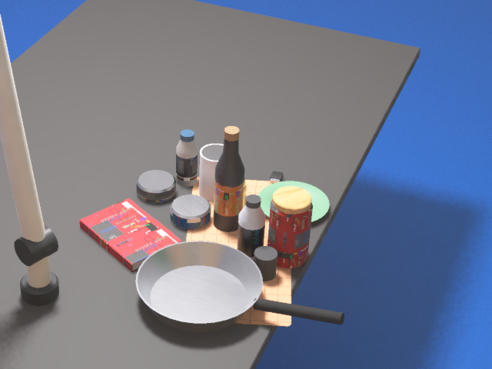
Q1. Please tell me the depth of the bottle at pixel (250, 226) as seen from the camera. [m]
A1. 2.09 m

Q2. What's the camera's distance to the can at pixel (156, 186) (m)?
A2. 2.28 m

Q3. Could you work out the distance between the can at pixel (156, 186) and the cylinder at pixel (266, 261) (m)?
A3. 0.35 m

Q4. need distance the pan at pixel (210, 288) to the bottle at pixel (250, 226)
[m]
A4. 0.14 m

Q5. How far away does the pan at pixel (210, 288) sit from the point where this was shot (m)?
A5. 2.07 m

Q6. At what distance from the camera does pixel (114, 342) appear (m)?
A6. 1.94 m

